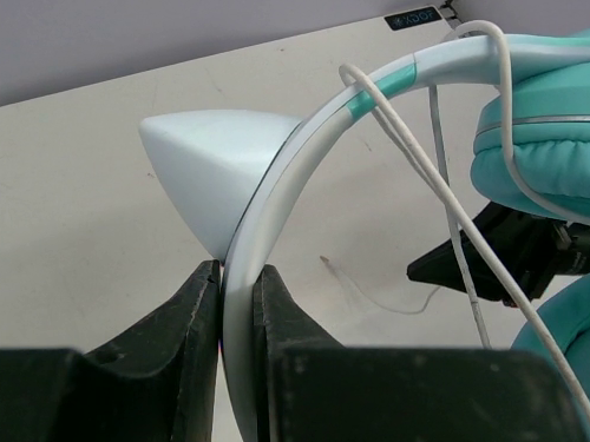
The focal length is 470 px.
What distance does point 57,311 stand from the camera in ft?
1.685

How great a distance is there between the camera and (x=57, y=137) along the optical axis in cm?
60.0

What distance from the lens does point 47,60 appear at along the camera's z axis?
1.938ft

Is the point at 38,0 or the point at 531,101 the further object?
the point at 38,0

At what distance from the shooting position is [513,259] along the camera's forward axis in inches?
15.22

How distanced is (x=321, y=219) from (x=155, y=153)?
500mm

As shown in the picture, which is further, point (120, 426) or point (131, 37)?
point (131, 37)

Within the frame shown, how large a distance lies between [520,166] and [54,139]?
1.992 feet

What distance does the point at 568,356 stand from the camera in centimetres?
16.9

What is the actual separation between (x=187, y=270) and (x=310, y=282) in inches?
6.20

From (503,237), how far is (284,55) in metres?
0.486

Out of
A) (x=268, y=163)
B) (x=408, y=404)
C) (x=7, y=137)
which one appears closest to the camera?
(x=408, y=404)

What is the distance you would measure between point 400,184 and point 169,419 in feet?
2.136

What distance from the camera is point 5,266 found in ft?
1.708

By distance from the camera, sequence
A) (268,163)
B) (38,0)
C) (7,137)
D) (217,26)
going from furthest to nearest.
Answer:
(217,26) > (7,137) > (38,0) > (268,163)

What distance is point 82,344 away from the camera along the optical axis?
506mm

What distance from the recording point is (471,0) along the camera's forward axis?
87.5 centimetres

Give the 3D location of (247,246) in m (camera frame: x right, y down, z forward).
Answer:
(-0.013, 0.007, 0.126)

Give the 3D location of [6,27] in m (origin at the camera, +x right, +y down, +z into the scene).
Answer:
(-0.344, -0.231, 0.521)

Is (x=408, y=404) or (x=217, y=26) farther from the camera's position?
(x=217, y=26)

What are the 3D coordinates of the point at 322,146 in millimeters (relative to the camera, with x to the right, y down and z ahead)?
(8, -21, 131)

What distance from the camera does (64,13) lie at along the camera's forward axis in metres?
0.542

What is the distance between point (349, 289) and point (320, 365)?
57.7 centimetres
